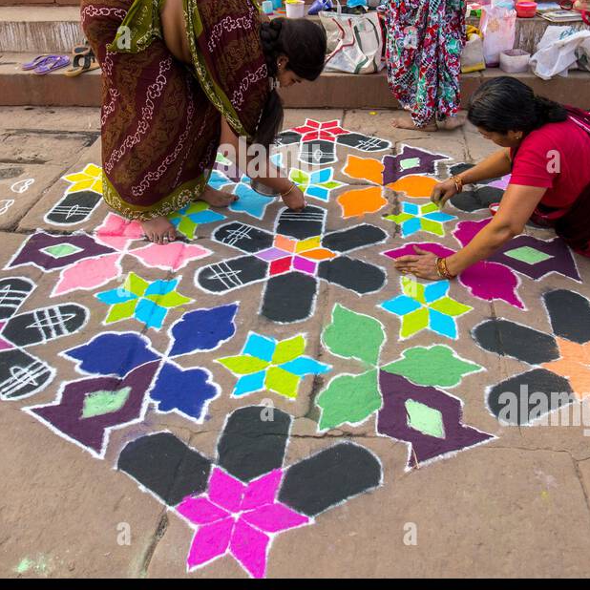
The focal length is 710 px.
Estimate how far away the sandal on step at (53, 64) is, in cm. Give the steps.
Edges: (31, 65), (70, 61)
Actual span ≈ 27.7 cm
Span in the image = √((70 − 31)² + (65 − 61)²) = 39 px
Distance from the camera = focal length × actual span / span in the image = 710 × 27.7 / 39 = 504.3 cm
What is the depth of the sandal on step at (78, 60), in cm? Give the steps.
Edges: (67, 66), (98, 66)
Actual span ≈ 21.0 cm
Span in the image = 98 − 67 = 31 px
Distance from the camera = focal length × actual span / span in the image = 710 × 21.0 / 31 = 481.0 cm
